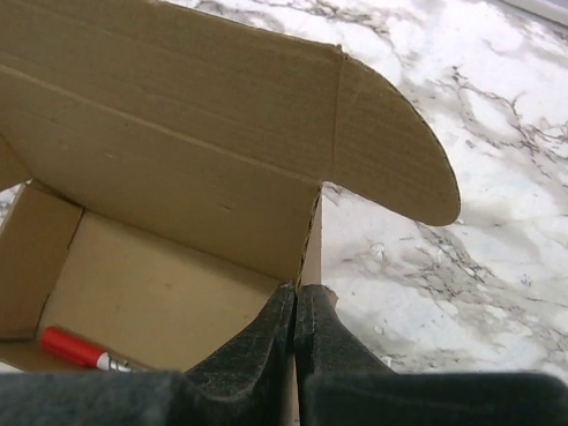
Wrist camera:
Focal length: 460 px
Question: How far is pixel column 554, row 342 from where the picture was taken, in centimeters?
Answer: 26.3

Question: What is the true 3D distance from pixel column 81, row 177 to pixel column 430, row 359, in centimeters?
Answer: 22.2

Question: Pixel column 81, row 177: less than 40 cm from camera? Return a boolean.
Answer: true

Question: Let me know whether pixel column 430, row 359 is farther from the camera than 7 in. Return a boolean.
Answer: true

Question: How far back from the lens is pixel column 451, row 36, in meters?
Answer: 0.367

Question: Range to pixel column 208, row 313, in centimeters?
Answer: 27.6

